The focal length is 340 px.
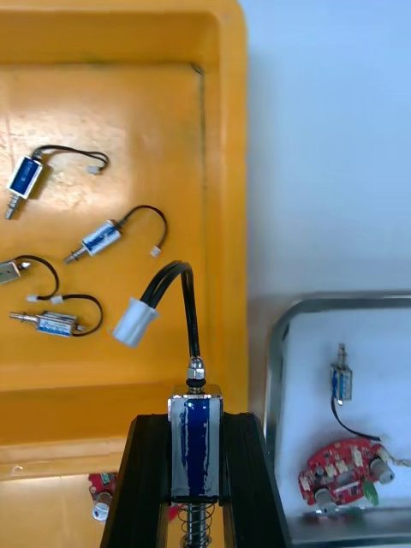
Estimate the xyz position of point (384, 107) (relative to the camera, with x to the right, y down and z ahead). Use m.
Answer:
(0.158, -0.133, 0.280)

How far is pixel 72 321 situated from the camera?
28.2 cm

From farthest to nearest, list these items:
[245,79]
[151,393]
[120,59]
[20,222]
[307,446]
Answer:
1. [307,446]
2. [151,393]
3. [20,222]
4. [120,59]
5. [245,79]

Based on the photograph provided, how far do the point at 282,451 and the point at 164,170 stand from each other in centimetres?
29.0

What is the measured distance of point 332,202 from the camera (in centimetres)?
29.1

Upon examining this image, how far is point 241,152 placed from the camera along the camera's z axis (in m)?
0.212

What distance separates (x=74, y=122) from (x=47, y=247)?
0.102m

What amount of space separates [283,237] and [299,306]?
0.061 m

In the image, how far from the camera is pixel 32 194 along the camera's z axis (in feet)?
0.881

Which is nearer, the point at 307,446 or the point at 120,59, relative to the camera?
the point at 120,59

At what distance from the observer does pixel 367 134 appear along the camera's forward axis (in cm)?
28.3

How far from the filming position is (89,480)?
1.043ft

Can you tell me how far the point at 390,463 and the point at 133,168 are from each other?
1.247ft

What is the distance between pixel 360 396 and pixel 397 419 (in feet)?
0.166

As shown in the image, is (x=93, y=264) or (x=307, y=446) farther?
(x=307, y=446)

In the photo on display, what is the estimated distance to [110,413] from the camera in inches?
10.62

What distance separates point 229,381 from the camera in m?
0.242

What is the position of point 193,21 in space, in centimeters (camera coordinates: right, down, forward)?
(-0.3, -15.0, 20.4)

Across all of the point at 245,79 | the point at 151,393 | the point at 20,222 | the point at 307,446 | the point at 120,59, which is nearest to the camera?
the point at 245,79

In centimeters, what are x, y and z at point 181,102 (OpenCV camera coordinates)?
(-1.2, -12.9, 26.5)

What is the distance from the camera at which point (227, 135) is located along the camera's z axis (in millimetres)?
209

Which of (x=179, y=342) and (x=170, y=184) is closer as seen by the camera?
(x=170, y=184)

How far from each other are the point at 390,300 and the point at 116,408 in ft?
0.795
